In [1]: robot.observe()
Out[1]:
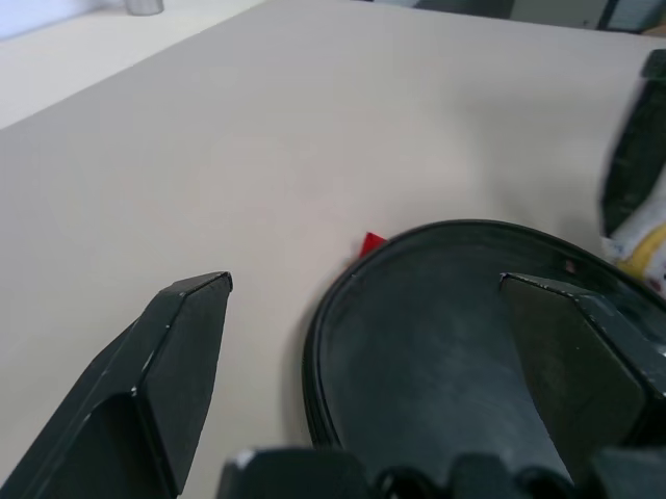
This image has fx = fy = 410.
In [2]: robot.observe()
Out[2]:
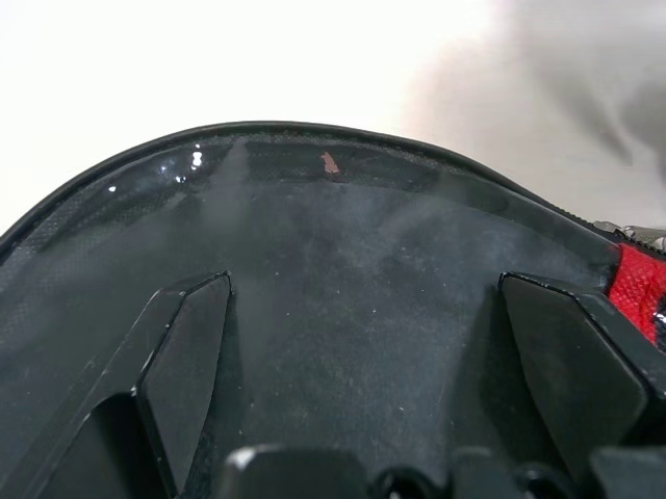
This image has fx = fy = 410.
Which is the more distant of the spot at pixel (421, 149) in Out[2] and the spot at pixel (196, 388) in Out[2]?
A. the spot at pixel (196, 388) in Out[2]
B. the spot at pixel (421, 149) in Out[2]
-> B. the spot at pixel (421, 149) in Out[2]
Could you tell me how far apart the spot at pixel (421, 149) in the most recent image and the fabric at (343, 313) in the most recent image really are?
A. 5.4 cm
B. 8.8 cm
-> A. 5.4 cm
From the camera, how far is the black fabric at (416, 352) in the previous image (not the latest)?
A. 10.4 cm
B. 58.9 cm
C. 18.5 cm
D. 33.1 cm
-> C. 18.5 cm
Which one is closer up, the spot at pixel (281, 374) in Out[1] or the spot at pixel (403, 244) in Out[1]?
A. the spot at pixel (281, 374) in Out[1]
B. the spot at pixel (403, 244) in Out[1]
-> A. the spot at pixel (281, 374) in Out[1]
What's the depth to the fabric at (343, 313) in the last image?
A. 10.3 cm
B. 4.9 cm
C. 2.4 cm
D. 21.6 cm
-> A. 10.3 cm
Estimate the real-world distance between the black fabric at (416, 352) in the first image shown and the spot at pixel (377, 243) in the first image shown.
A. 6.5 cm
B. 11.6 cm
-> A. 6.5 cm
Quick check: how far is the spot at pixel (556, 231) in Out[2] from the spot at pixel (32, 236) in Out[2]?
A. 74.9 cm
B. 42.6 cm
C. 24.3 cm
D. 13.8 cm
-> D. 13.8 cm
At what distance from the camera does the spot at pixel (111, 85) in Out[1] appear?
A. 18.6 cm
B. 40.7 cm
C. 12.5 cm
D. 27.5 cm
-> B. 40.7 cm
